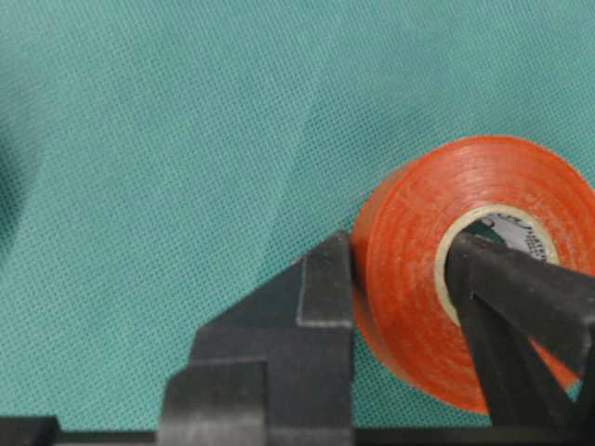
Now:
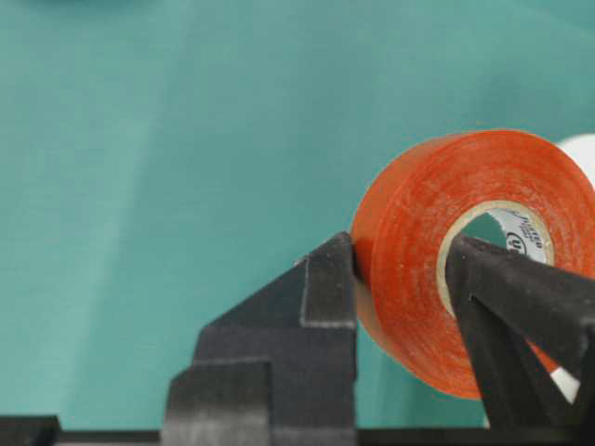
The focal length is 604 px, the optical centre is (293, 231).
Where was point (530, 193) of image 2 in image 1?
moved
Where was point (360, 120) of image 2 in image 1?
[555, 98]
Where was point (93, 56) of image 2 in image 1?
out of view
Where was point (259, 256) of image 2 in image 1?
hidden
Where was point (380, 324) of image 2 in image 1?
moved
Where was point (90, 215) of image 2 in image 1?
[225, 194]
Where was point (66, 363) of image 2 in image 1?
hidden
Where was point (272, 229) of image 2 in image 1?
hidden
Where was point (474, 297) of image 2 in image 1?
on the gripper
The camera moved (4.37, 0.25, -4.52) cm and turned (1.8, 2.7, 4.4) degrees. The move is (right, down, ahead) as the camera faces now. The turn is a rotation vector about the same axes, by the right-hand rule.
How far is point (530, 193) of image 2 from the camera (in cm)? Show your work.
Same point in image 1: it moved, so can't triangulate
Estimated depth ≈ 15.7 cm
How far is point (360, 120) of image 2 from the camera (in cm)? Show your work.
Same point in image 1: (555, 98)
Lens distortion: small
With the camera's turn undone = (555, 98) rotated by (-1.8, -2.7, -4.4) degrees = (510, 102)
Parallax in x = 510 − 360 = 150 px
Pixels from centre = 510 − 293 = 217 px
Depth = (focal length × move right − pixels from centre × move ahead) ÷ parallax = (604 × 4.37 − 217 × (-4.52)) ÷ 150 = (2639.48 − (-980.84)) ÷ 150 = 3620.32 ÷ 150 = 24.1 cm
